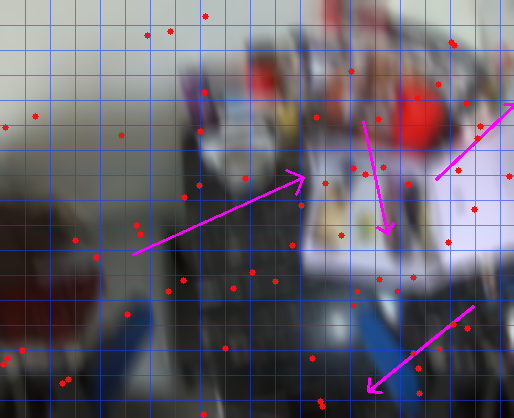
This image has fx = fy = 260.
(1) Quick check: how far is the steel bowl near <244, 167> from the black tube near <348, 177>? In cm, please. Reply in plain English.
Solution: They're about 19.9 cm apart.
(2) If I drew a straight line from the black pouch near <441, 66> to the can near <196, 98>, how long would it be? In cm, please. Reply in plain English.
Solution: It comes to 51.8 cm.
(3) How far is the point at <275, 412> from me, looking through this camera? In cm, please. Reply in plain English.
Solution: It's 26.1 cm away.
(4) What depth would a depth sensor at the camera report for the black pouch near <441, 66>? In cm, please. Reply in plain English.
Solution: I'd say 36.4 cm.
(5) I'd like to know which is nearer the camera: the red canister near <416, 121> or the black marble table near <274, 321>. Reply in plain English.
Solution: Going with the black marble table.
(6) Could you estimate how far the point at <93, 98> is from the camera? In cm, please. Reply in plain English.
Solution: Roughly 43.8 cm from the viewpoint.
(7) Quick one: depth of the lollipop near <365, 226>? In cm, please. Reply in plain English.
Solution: I'd estimate 38.0 cm.
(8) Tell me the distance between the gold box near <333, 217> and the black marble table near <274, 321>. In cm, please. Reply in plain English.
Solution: About 17.6 cm, straight-line.
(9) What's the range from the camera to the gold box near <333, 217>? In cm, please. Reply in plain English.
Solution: Roughly 37.3 cm from the viewpoint.
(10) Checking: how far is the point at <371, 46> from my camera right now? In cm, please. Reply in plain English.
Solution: I'd say 35.6 cm.
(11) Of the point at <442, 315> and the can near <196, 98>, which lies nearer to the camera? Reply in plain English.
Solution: The point at <442, 315> is closer to the camera.
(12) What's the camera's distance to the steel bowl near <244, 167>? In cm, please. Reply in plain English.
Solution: It's roughly 48.1 cm from the lens.
